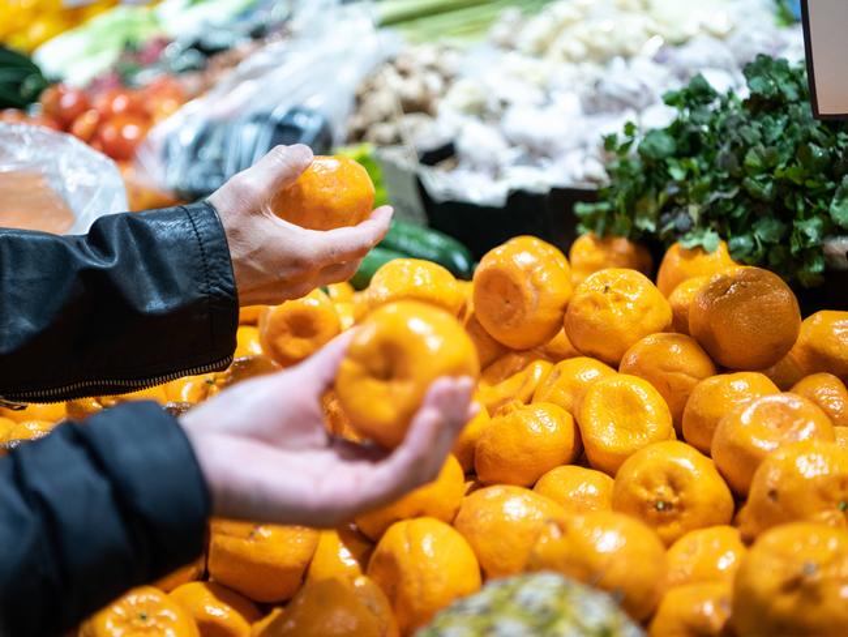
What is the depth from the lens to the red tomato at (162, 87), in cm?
213.0
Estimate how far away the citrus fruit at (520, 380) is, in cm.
90.7
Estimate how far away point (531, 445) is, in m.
0.791
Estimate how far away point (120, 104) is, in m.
2.069
